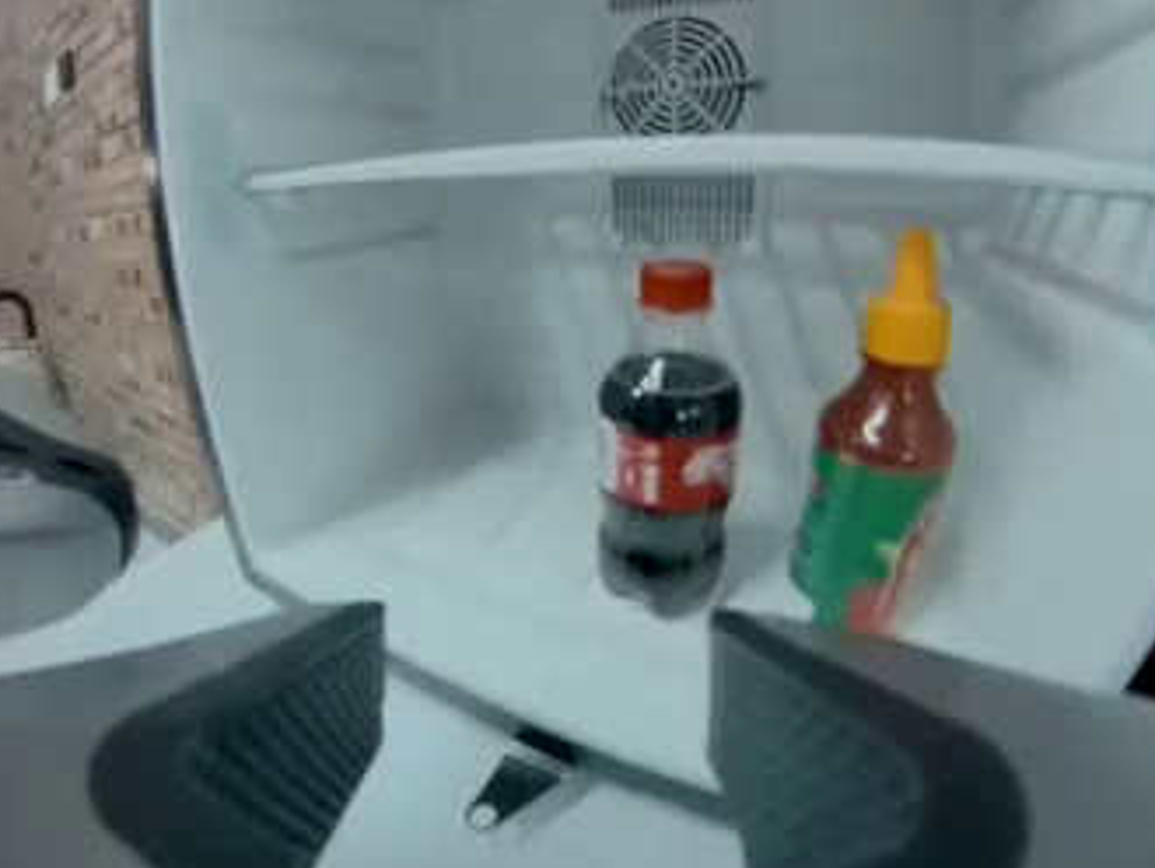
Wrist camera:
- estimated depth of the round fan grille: 10.8 inches
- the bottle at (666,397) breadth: 2.0 inches
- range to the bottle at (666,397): 7.8 inches
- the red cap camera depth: 7.5 inches
